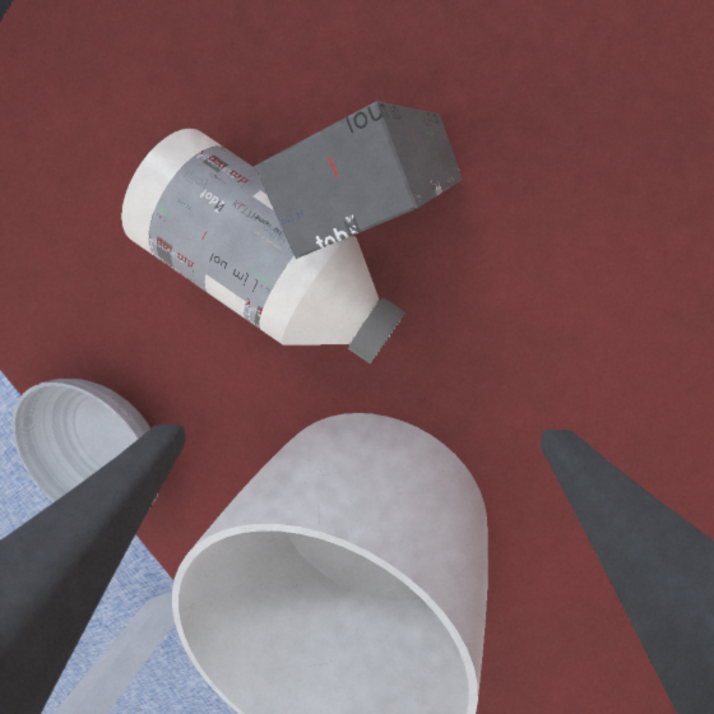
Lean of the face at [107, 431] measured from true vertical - 90 deg
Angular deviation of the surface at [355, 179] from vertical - 90 deg
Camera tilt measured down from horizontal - 61 deg
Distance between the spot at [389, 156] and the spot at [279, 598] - 0.284m
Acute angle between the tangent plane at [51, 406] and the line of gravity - 45 deg
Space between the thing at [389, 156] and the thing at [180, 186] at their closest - 0.009m
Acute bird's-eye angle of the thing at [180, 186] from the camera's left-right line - 30 deg
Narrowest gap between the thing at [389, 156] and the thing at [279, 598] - 0.110m
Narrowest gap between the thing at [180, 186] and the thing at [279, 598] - 0.045m
